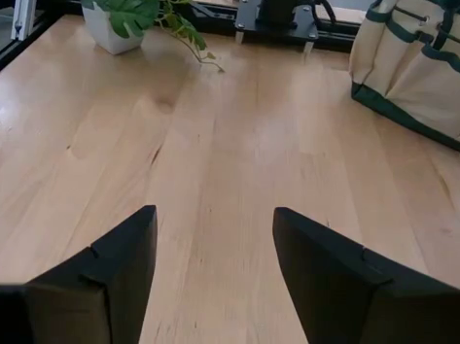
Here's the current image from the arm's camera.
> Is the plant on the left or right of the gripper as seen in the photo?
Pretty sure it's left.
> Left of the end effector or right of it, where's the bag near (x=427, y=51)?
That's right.
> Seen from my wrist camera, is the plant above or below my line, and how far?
Shift 9.8 cm up to line up.
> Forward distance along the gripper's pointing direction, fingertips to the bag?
Approx. 23.2 cm.
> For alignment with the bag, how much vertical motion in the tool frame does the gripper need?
Should be 5.4 cm up.
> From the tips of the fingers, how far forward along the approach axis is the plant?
Around 28.8 cm to go.
